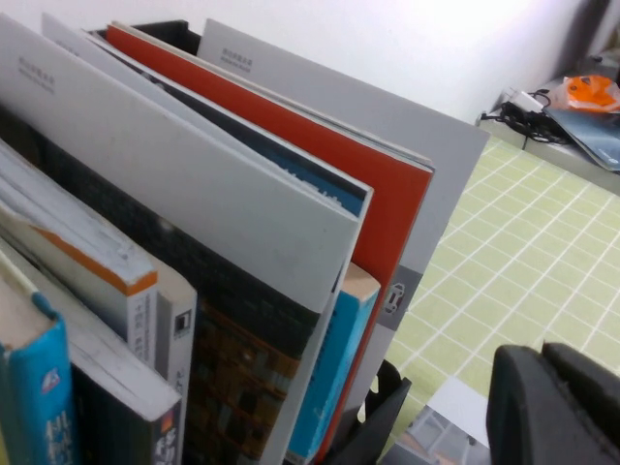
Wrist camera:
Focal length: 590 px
measured distance the surface at (254,136) to the surface at (283,29) (mm): 286
the surface at (520,439) distance from lens (mm): 94
the surface at (169,43) depth estimate (mm): 392
the surface at (391,278)-to-surface at (283,29) depth gap (mm): 226
the surface at (254,115) distance from lens (mm): 282
direct distance the surface at (266,311)–the surface at (520,439) (mm): 164
